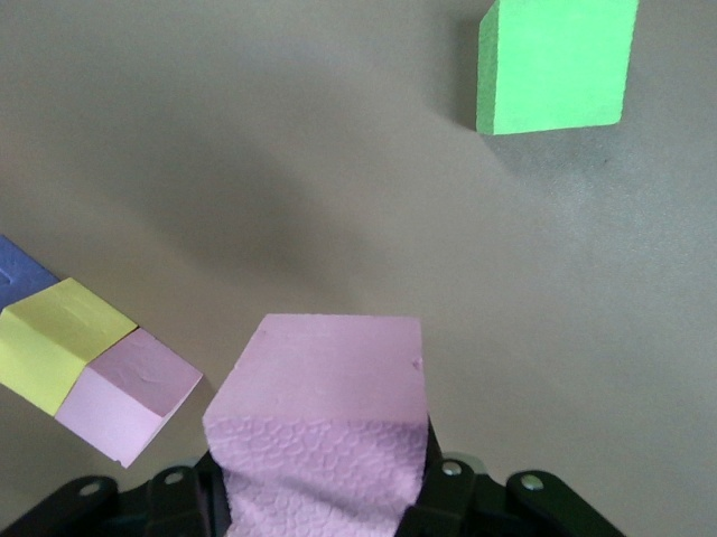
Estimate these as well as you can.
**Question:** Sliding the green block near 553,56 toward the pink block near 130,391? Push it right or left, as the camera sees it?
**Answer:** left

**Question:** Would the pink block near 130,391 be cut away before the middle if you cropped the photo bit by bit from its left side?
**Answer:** yes

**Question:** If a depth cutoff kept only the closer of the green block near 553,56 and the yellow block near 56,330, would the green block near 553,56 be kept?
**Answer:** yes

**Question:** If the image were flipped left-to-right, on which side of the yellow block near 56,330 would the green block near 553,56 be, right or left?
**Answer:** left

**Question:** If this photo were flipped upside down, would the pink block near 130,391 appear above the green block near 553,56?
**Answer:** yes

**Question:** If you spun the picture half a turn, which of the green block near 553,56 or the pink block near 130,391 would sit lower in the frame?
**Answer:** the green block

